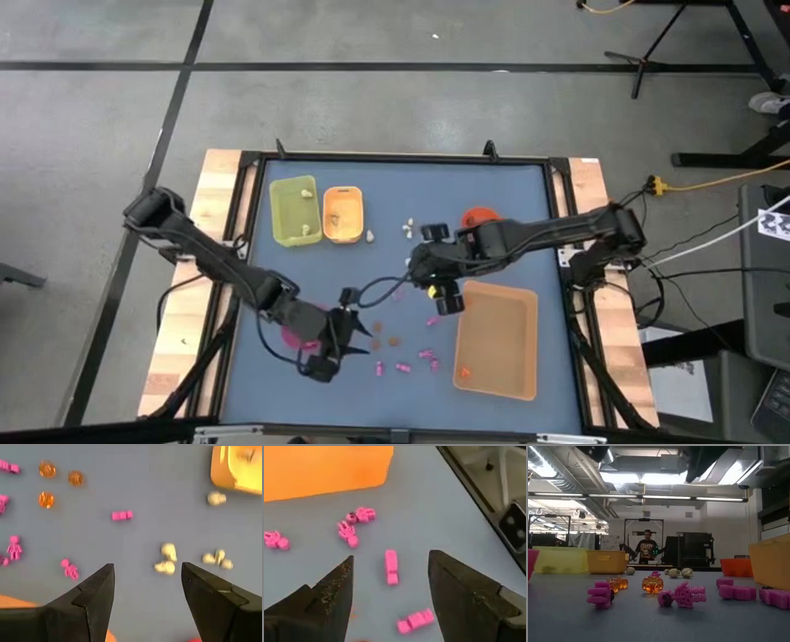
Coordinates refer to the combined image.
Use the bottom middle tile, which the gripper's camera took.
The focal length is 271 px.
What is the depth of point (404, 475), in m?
0.37
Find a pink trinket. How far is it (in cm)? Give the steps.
Location: (392, 567)
Edges: (391, 549), (392, 585)
Apparent size = sqrt((392 - 391)**2 + (585 - 549)**2) = 36 px
Real size ~ 3.7 cm
Distance from the camera = focal length * real size / apparent size = 271 * 3.7 / 36 = 27.9 cm
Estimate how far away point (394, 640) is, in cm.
24.6
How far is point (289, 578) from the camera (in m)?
0.29
